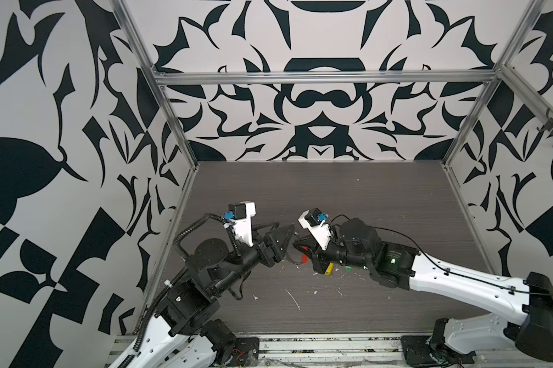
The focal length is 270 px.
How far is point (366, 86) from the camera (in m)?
0.999
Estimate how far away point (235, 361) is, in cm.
73.2
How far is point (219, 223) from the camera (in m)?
0.530
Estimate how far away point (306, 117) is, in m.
1.104
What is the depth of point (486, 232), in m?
1.023
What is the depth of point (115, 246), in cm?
77.7
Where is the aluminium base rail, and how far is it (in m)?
(279, 352), 0.763 m
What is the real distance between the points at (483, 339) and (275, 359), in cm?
51.5
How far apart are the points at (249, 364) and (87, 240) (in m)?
0.523
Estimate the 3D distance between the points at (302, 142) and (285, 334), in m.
0.752
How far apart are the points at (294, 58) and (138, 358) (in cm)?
90.3
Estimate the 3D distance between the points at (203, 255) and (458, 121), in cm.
111.1
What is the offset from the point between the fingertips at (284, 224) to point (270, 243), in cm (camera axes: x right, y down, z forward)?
-2.4, 3.3, -6.3
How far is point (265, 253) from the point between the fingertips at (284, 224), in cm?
10.6
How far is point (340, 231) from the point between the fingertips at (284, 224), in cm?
15.8
